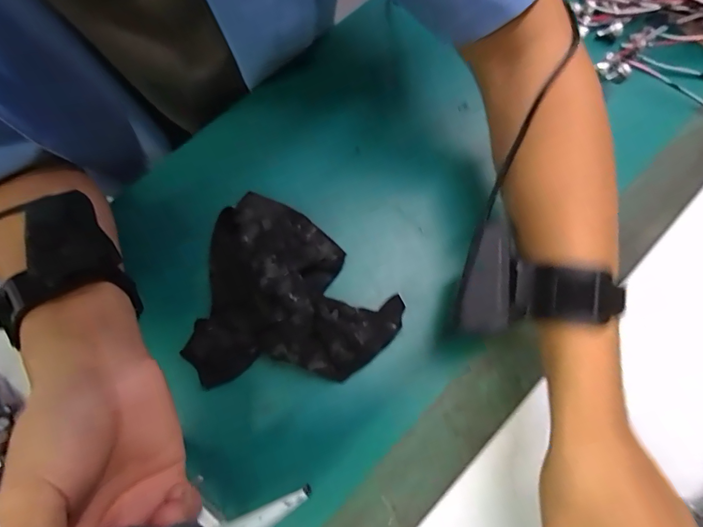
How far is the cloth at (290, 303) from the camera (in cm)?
30.9
